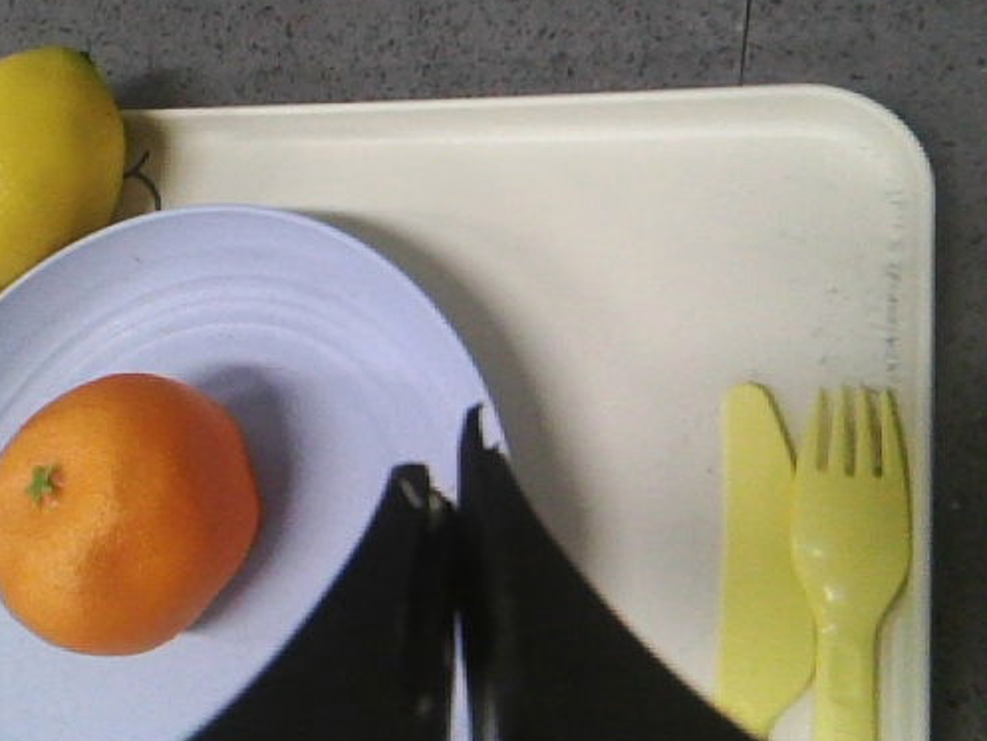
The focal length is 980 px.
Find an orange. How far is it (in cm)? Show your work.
Position in the image: (120, 499)
Edges: (20, 429), (215, 594)
Span in pixels = √((215 - 20)² + (594 - 429)²) = 255 px
Actual span ≈ 6.6 cm
Distance = focal length · actual span / span in pixels = 980 · 6.6 / 255 = 25.4 cm
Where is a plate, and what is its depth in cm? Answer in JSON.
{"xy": [346, 378], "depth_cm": 29.6}
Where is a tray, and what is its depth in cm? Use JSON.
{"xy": [642, 251], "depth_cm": 27.6}
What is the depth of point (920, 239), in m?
0.247
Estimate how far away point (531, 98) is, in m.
0.298
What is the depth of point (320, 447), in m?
0.293
